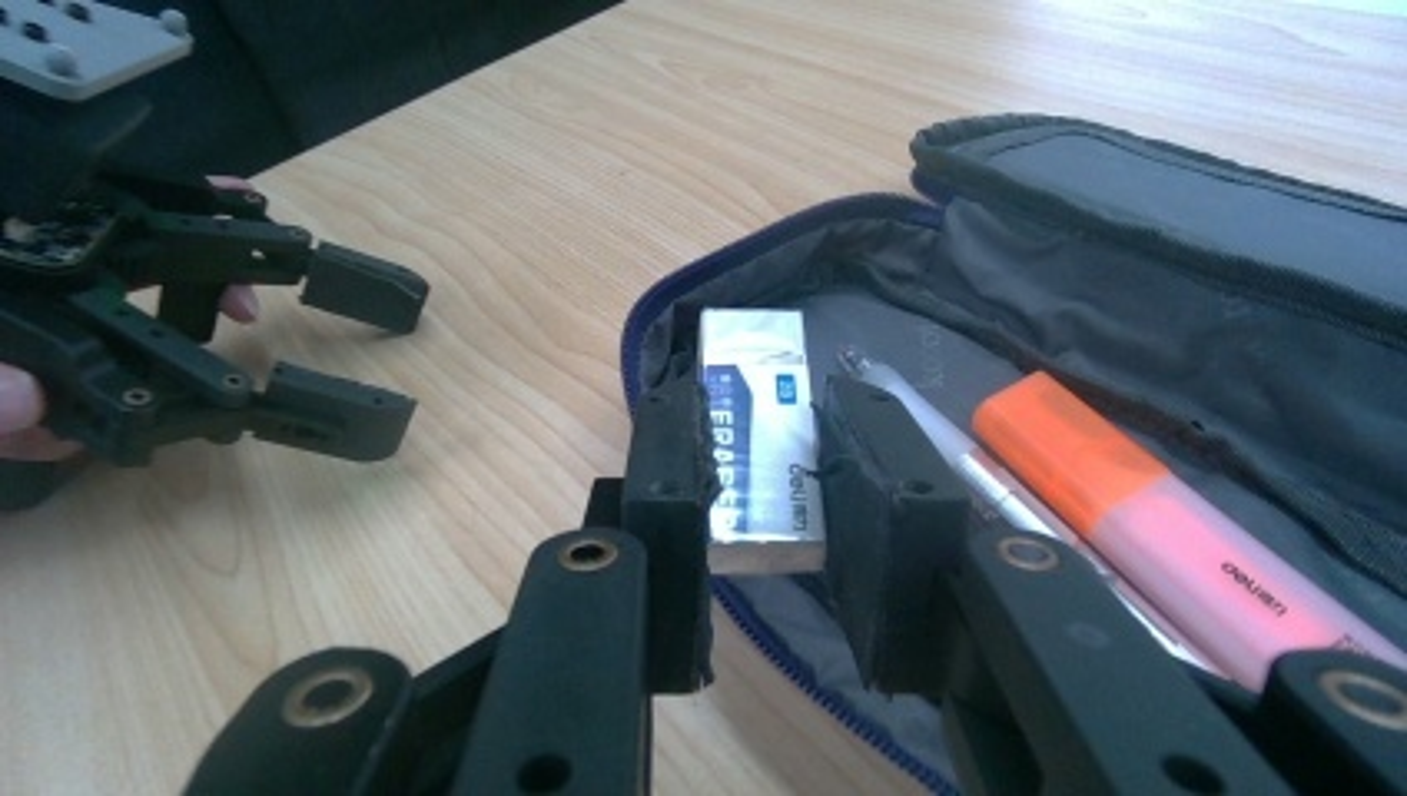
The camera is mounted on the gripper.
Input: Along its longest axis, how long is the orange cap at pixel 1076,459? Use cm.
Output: 3.7 centimetres.
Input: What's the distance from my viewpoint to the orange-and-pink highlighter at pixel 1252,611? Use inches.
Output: 5.5 inches.
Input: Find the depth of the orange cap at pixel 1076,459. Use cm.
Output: 16.8 centimetres.
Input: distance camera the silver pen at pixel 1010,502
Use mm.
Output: 171 millimetres.
